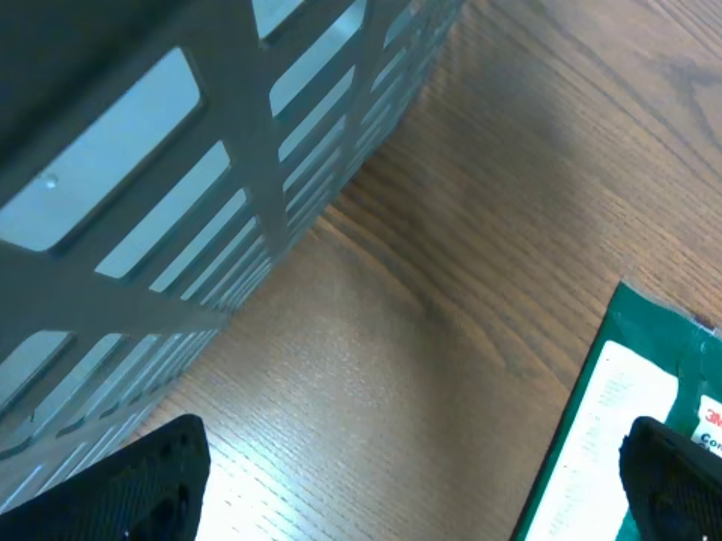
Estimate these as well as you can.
How much distance separates the camera from pixel (635, 508)? In inches, please. Answer: Roughly 3.4 inches.
How much distance separates the camera from pixel (567, 197)? In inches, please. Answer: Roughly 12.2 inches.
How much distance separates the camera from pixel (303, 469)? In inches, please. Answer: Roughly 10.6 inches.
How much distance separates the camera from pixel (703, 242)? In inches, please. Answer: Roughly 12.2 inches.
How much distance separates the camera from pixel (208, 374)? In inches, please. Answer: Roughly 10.8 inches.
How much distance separates the camera from pixel (561, 205)? In inches, please. Answer: Roughly 12.1 inches.
Report the point-to-point distance between pixel (567, 197) and pixel (635, 508). In inches, please. Answer: Looks like 10.1 inches.
Any idea how far pixel (303, 469) is from pixel (512, 471)? In inches, please. Answer: It's about 4.7 inches.
